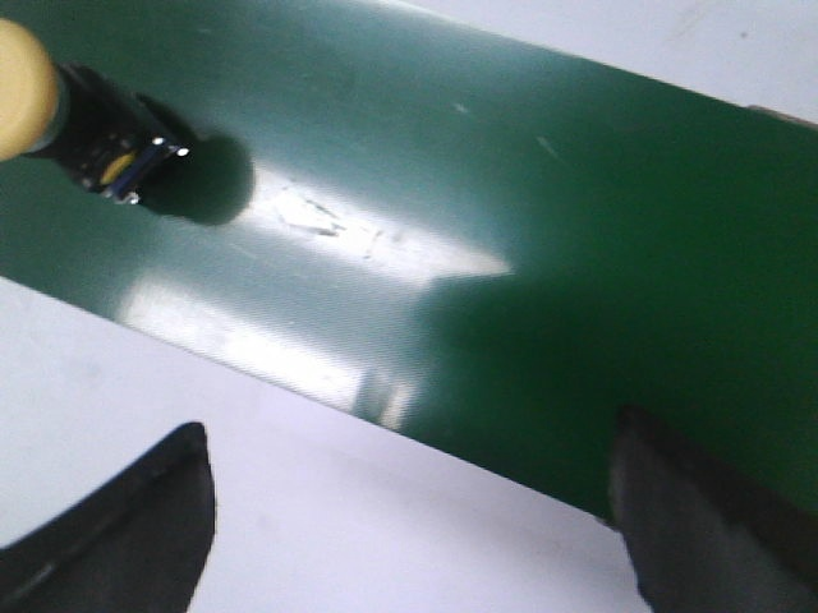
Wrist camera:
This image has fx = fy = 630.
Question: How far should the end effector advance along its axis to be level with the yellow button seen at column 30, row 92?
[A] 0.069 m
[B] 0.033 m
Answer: A

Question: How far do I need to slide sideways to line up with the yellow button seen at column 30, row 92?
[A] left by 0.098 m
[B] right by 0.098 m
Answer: A

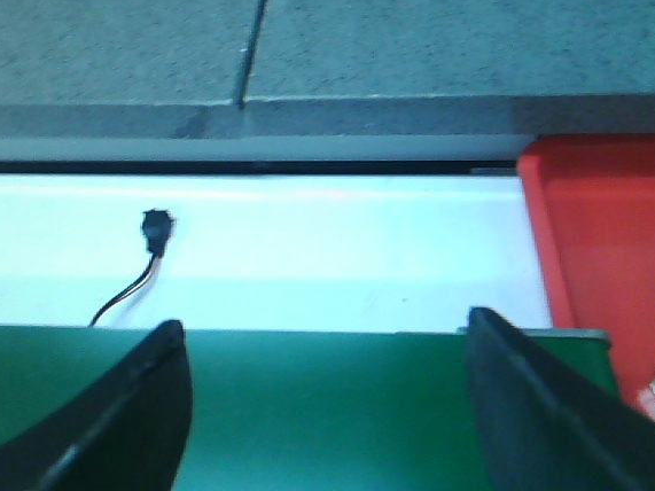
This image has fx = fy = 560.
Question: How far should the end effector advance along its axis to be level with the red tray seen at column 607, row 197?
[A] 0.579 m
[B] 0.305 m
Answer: B

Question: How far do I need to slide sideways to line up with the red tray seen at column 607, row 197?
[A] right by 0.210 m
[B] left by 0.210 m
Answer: A

